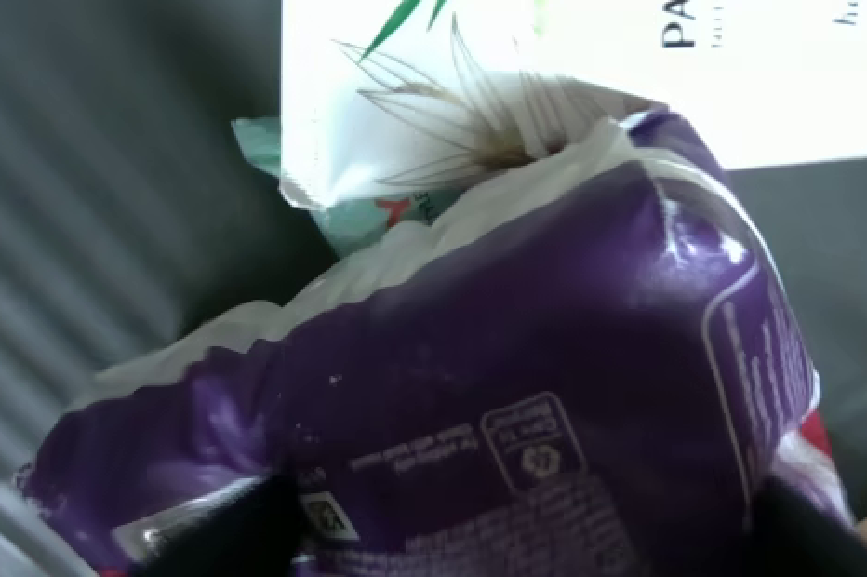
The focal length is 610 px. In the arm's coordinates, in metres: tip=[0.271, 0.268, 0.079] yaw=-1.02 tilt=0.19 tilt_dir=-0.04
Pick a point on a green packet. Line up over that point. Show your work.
Green packet: pixel (352, 222)
Spot straight below the gripper: (501, 503)
Offset right in the image: about -0.025 m
Offset up in the image: about 0.038 m
Image right, in the arm's axes = (cos(yaw), sin(yaw)) = (cos(-1.02), sin(-1.02)) = (0.523, -0.852)
Image up, in the arm's axes = (-sin(yaw), cos(yaw)) = (0.852, 0.523)
Move = offset right * image right + offset up * image up = -0.025 * (0.523, -0.852) + 0.038 * (0.852, 0.523) = (0.019, 0.041) m
Target = tip + move = (0.271, 0.268) + (0.019, 0.041) = (0.290, 0.309) m
Length of the move = sqrt(0.019^2 + 0.041^2) = 0.045 m
Lined up before moving (within 0.02 m)? 0.045 >= 0.02, so no
